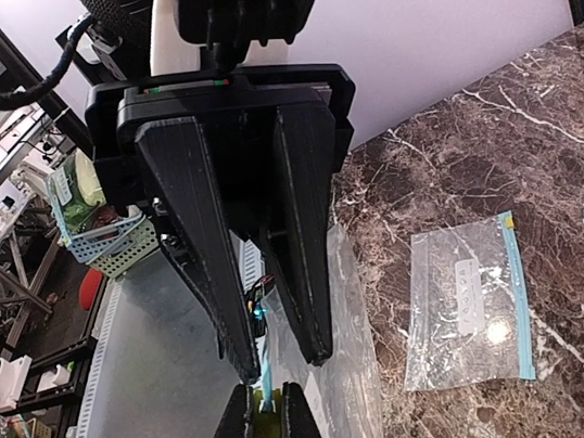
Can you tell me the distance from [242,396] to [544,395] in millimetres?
308

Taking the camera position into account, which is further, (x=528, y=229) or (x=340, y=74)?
(x=528, y=229)

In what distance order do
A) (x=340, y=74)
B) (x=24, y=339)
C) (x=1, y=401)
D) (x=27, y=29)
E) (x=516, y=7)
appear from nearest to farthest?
(x=340, y=74)
(x=27, y=29)
(x=516, y=7)
(x=1, y=401)
(x=24, y=339)

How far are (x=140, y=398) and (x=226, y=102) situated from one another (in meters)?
0.546

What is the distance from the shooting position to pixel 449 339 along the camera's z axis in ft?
1.115

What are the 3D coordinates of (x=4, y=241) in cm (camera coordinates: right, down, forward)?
(-279.2, 23.5, 287.2)

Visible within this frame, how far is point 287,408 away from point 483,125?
56.2cm

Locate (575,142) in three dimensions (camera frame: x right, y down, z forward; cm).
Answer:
(38.3, -9.9, 39.3)

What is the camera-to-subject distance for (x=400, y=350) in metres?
0.364

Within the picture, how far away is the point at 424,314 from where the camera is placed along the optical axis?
0.374m

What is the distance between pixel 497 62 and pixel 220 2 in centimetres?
71.5

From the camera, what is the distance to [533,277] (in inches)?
12.93

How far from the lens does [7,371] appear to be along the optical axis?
66.8cm

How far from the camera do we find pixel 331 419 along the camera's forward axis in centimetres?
34.6

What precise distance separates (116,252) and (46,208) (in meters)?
3.507

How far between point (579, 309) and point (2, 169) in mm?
1083

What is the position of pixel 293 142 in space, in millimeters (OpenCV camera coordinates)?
(1, -23, 112)

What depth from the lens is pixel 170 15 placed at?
0.339 feet

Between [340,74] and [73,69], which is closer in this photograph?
[340,74]

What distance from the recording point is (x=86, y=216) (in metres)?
0.698

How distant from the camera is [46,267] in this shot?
3251mm

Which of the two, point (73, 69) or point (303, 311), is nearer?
point (303, 311)

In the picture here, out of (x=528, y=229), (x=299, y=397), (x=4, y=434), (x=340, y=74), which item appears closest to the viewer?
(x=299, y=397)
